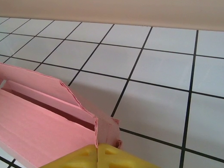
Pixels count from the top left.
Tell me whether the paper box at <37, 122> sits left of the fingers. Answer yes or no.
yes
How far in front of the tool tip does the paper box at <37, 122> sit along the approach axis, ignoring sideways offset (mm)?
47 millimeters
